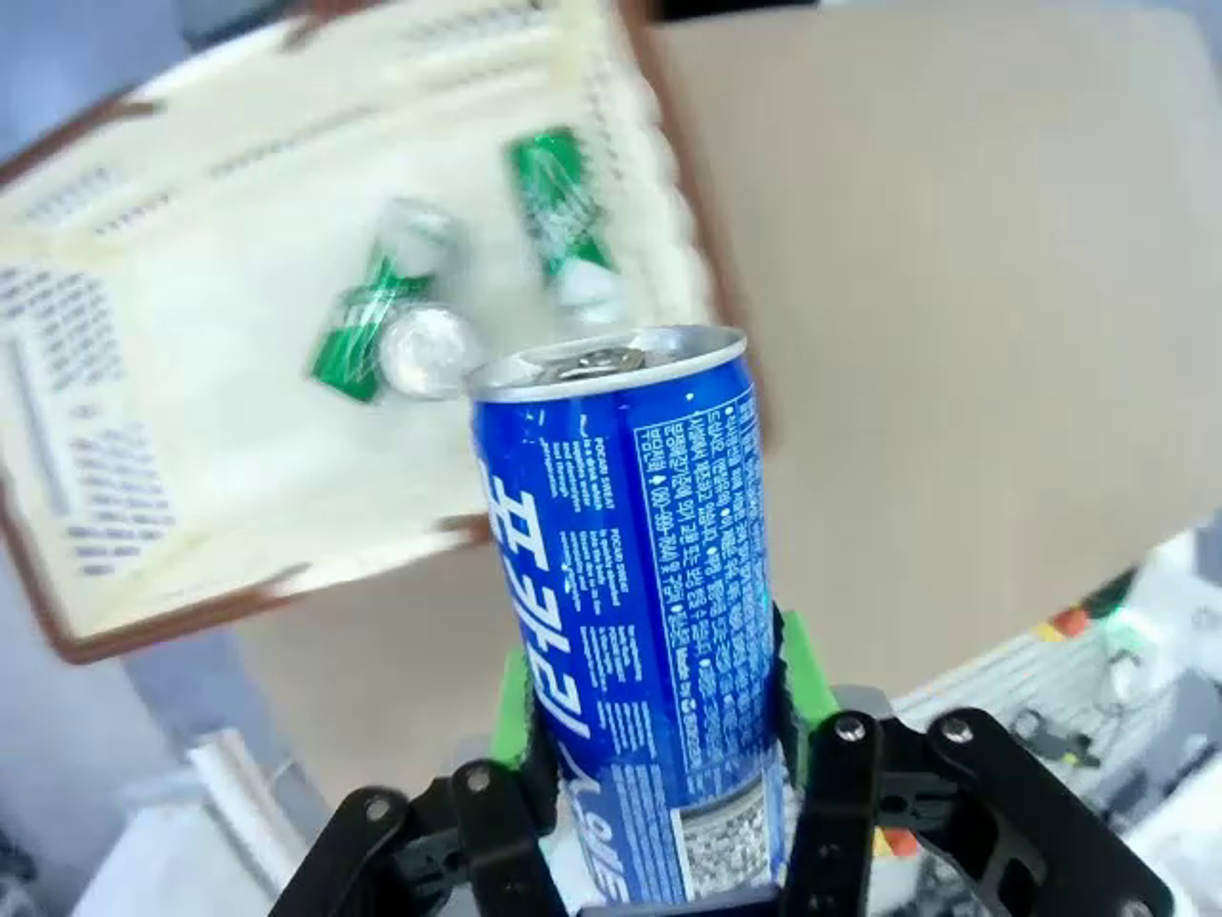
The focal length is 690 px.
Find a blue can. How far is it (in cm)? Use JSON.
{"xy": [631, 633], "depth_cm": 10.9}
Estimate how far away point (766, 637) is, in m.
0.123
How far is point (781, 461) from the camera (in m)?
0.520
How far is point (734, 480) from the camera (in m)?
0.110
